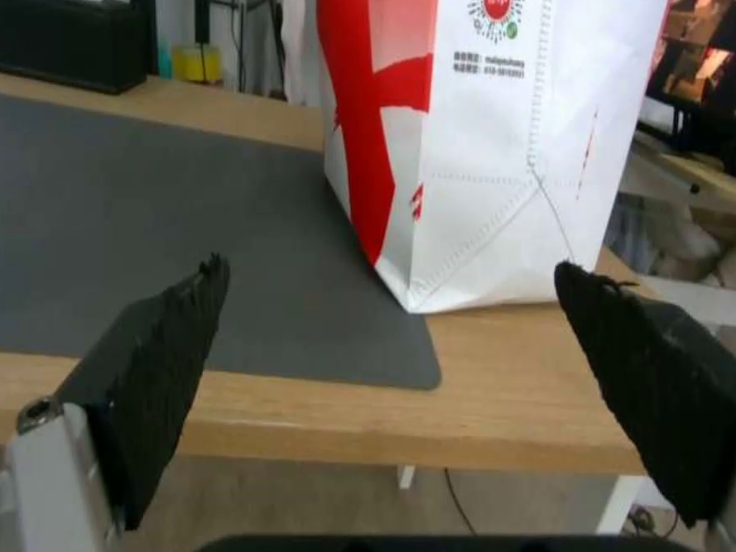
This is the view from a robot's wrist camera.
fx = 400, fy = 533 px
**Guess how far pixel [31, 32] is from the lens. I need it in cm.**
60.3

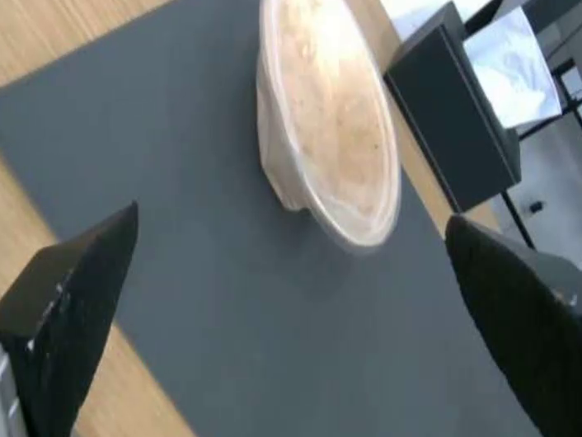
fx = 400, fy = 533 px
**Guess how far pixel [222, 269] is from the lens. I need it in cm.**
28.0

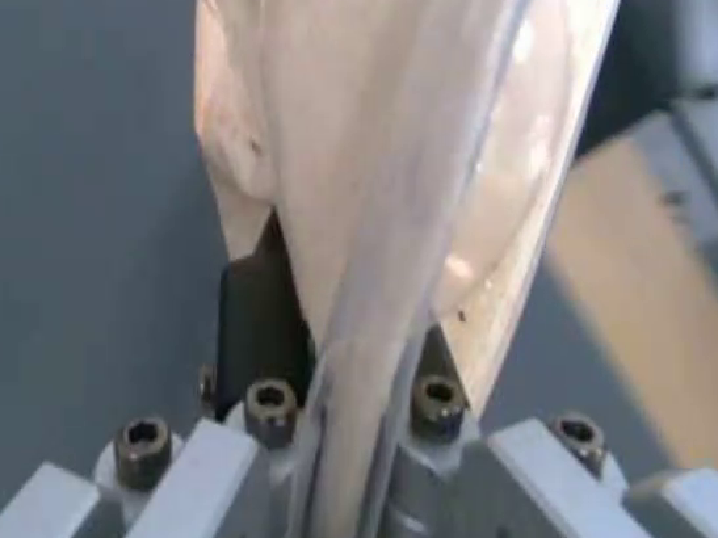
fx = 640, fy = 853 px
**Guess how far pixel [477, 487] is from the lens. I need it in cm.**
9.4

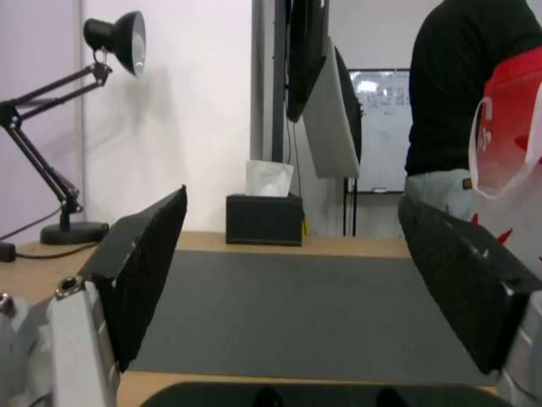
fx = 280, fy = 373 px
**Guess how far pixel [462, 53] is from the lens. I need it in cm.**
102.5

